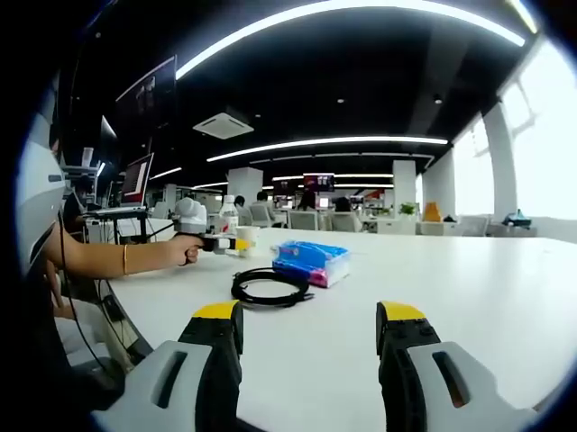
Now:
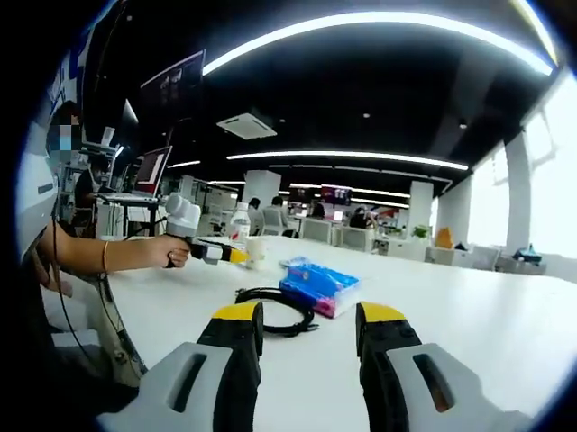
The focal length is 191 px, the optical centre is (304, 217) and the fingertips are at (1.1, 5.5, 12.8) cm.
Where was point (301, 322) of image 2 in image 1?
[297, 292]
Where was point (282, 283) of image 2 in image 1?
[275, 263]
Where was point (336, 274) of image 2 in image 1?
[325, 247]
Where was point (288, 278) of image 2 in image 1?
[279, 257]
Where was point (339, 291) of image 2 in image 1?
[328, 261]
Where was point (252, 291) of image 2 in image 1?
[248, 273]
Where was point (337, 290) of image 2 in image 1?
[327, 259]
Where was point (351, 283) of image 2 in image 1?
[339, 253]
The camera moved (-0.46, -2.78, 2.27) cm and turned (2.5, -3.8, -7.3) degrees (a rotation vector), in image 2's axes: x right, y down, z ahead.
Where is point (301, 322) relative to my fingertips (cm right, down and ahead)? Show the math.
Same point in image 1: (297, 292)
Lens distortion: too large to triangulate
Estimated depth ≈ 24.6 cm
Right of the camera ≈ -0.5 cm
Down from the camera ≈ 15.2 cm
Offset = (right, down, depth) - fingertips = (-0.5, 15.2, 24.6) - (1.1, 5.5, 12.8) = (-1.6, 9.7, 11.8) cm
Between the fingers? no
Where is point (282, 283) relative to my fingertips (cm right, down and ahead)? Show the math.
Same point in image 1: (275, 263)
Lens distortion: too large to triangulate
Estimated depth ≈ 36.4 cm
Right of the camera ≈ -4.4 cm
Down from the camera ≈ 13.3 cm
Offset = (right, down, depth) - fingertips = (-4.4, 13.3, 36.4) - (1.1, 5.5, 12.8) = (-5.5, 7.8, 23.6) cm
Between the fingers? no
